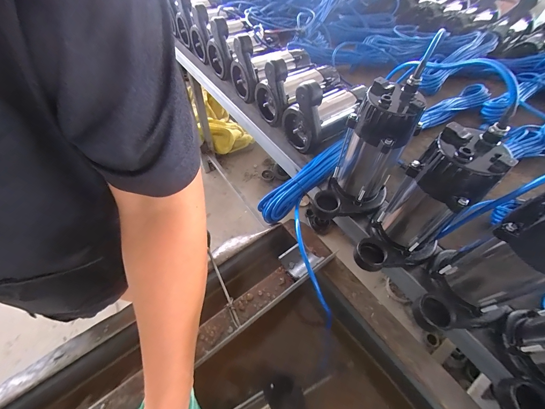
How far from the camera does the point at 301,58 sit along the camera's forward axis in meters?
0.727

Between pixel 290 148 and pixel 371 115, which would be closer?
pixel 371 115

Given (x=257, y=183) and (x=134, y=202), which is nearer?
(x=134, y=202)

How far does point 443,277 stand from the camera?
0.415m

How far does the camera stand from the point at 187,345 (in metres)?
0.273

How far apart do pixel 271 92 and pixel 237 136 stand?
101.7cm

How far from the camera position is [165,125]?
19.2 cm

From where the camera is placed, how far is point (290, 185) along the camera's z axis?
545 millimetres

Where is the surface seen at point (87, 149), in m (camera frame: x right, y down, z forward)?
(-0.135, -0.040, 0.182)

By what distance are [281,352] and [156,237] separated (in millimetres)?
451

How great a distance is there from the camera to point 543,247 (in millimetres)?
267

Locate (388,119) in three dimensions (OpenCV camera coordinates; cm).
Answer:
(16.9, -12.3, 36.2)

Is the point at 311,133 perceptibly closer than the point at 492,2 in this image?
Yes

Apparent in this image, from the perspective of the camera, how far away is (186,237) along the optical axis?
237 mm

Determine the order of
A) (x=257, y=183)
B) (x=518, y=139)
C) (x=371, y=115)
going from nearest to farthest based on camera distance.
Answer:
(x=371, y=115)
(x=518, y=139)
(x=257, y=183)

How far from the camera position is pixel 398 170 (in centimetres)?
61.3

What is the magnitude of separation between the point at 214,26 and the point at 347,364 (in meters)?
0.916

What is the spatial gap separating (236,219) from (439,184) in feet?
3.941

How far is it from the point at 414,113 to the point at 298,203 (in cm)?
26.7

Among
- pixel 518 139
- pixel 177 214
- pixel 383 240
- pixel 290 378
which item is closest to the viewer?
pixel 177 214

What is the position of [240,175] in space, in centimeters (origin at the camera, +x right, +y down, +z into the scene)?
(-20.9, -19.1, 163.8)

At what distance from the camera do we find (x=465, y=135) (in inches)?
12.25

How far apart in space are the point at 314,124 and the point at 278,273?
0.328 meters
